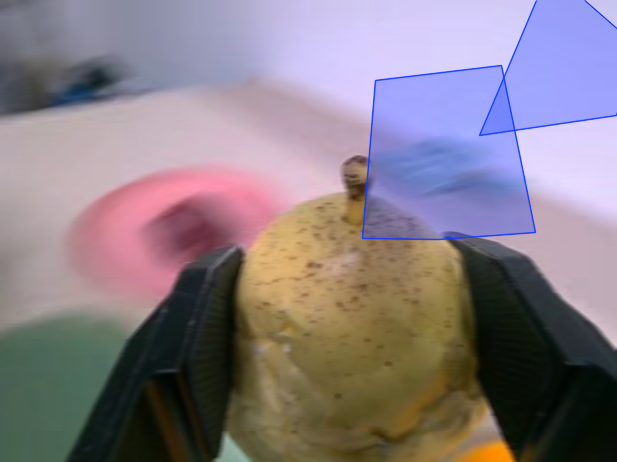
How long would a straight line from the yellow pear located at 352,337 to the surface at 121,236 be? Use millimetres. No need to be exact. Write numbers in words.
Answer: three hundred forty-seven millimetres
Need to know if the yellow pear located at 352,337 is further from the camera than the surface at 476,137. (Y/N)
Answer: N
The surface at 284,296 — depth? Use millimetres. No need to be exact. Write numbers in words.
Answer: seventy-two millimetres
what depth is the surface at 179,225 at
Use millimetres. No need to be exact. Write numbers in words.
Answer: three hundred thirty millimetres
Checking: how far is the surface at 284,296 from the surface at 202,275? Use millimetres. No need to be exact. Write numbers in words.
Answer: seventeen millimetres
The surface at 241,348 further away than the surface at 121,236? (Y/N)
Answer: N
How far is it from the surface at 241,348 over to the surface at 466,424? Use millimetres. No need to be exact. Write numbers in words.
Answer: forty-eight millimetres
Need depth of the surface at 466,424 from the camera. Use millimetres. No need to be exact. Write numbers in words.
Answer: seventy-six millimetres
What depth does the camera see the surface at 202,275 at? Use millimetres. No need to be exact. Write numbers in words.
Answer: seventy-six millimetres
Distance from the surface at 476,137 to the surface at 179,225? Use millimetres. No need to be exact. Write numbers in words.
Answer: four hundred nineteen millimetres
